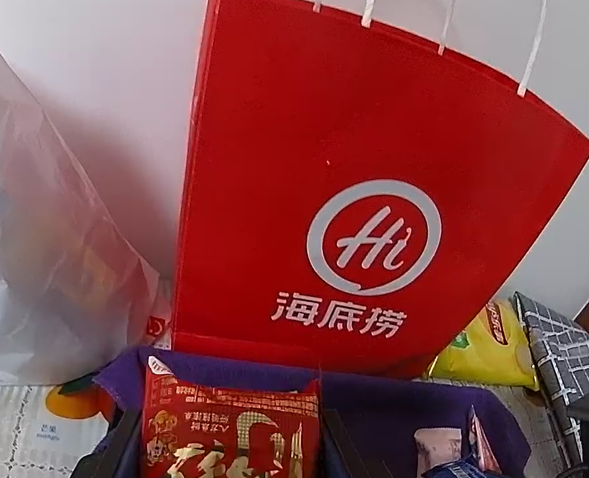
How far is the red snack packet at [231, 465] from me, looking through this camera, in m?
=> about 0.085 m
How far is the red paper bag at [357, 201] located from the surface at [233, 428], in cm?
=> about 15.3 cm
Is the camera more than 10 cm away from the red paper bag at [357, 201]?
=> yes
